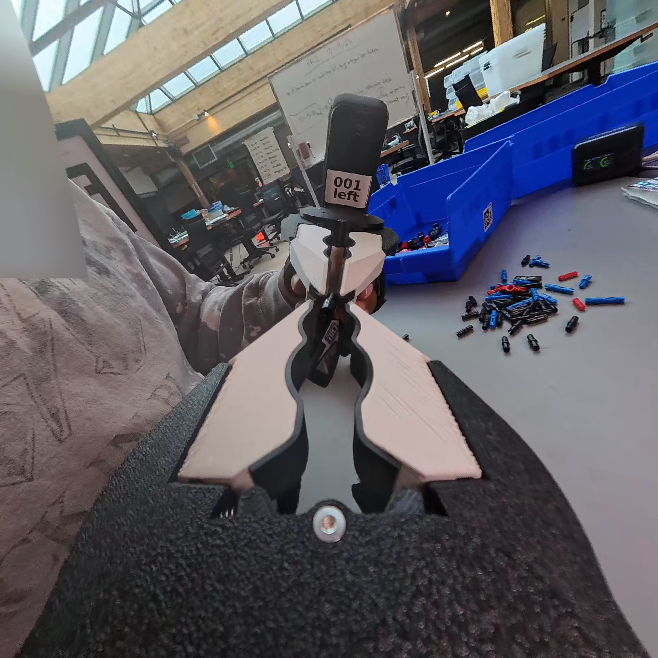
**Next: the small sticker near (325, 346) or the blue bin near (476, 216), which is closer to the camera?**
small sticker

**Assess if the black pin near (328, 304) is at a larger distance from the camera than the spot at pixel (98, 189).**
no

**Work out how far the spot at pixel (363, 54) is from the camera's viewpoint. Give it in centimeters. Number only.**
197.9

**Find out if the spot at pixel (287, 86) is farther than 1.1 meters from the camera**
yes

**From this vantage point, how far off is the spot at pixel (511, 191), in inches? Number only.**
19.8

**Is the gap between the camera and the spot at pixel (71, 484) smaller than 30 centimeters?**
yes

